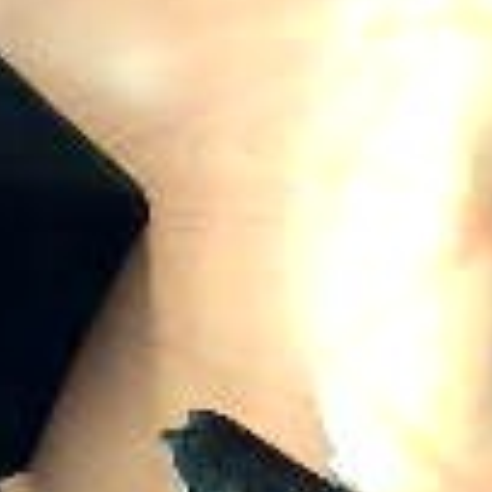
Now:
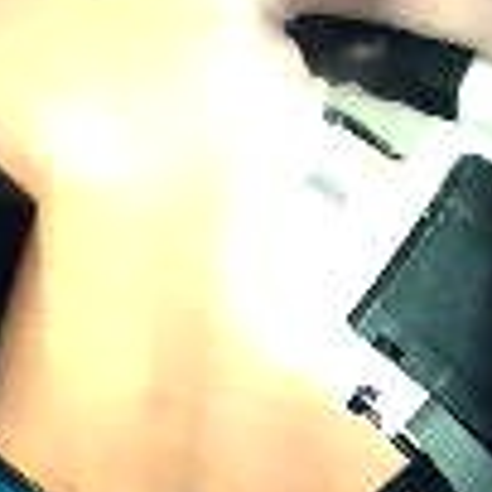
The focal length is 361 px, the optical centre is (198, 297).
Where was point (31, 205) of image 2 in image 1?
[143, 205]
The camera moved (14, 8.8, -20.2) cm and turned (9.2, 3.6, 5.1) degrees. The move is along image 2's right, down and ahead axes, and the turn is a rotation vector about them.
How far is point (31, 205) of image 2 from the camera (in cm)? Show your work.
Match in image 1: (143, 205)
Lens distortion: too large to triangulate
Depth ~ 35.6 cm
